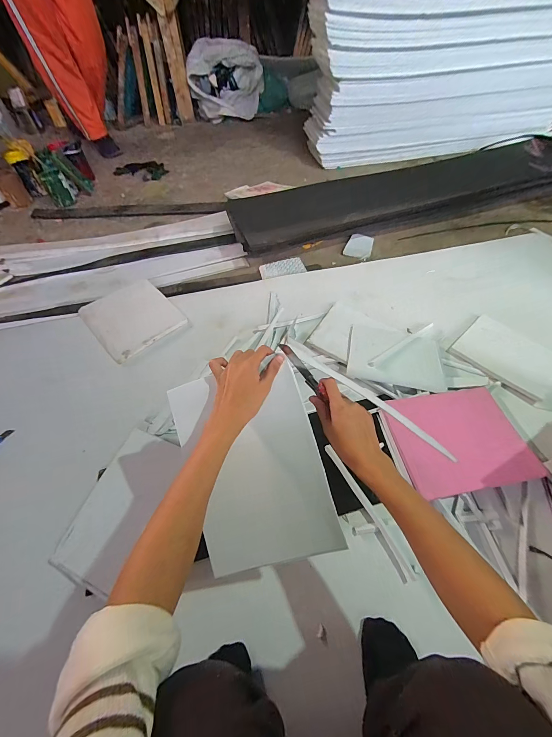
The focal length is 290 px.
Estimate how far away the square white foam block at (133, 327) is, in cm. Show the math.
Endpoints: (98, 341), (168, 298)
Actual size ≈ 25.2 cm
Size in pixels = sqrt((168 - 98)^2 + (341 - 298)^2) = 82 px
Depth = focal length * actual size / size in pixels = 290 * 25.2 / 82 = 89.1 cm
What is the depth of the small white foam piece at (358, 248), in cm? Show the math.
Endpoints: (345, 244), (372, 252)
Actual size ≈ 11.1 cm
Size in pixels = sqrt((372 - 345)^2 + (252 - 244)^2) = 28 px
Depth = focal length * actual size / size in pixels = 290 * 11.1 / 28 = 115.0 cm
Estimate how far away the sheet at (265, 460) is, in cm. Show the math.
Endpoints: (206, 377), (256, 568)
Actual size ≈ 27.5 cm
Size in pixels = sqrt((256 - 206)^2 + (568 - 377)^2) = 197 px
Depth = focal length * actual size / size in pixels = 290 * 27.5 / 197 = 40.5 cm
